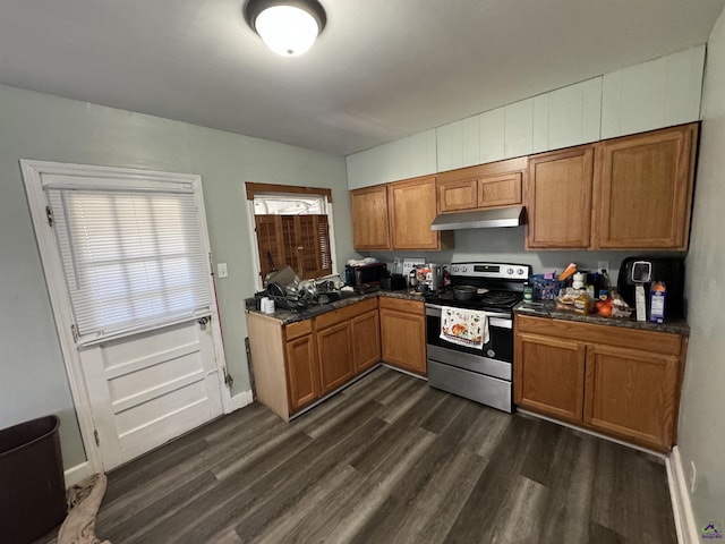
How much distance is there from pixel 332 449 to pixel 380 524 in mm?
639

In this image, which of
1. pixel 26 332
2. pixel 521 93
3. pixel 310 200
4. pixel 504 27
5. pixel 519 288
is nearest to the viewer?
pixel 504 27

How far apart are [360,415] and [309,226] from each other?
1.95 metres

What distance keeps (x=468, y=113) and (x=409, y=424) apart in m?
2.59

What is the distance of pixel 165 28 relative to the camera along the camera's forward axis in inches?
49.2

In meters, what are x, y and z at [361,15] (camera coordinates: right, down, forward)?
(0.00, -1.10, 1.24)

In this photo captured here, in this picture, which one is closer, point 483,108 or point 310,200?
point 483,108

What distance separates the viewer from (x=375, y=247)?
341cm

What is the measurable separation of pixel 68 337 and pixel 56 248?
553 millimetres

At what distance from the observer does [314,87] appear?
1.82 m

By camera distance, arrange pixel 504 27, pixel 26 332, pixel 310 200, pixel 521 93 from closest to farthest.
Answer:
pixel 504 27 → pixel 26 332 → pixel 521 93 → pixel 310 200

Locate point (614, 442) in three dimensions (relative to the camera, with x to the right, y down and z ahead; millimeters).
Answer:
(1709, 1156, 1974)

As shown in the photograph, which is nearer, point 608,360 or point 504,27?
point 504,27

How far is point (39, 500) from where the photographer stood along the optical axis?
1556mm

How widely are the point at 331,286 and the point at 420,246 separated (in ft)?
3.42

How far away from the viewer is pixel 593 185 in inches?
79.8

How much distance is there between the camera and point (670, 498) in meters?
1.56

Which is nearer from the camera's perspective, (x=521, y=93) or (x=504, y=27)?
(x=504, y=27)

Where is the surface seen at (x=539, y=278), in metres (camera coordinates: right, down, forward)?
(1.55, 0.05, 2.54)

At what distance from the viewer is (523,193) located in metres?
2.33

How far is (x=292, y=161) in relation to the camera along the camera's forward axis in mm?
2971

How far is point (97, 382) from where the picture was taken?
195 centimetres

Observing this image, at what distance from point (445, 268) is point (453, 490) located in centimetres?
200
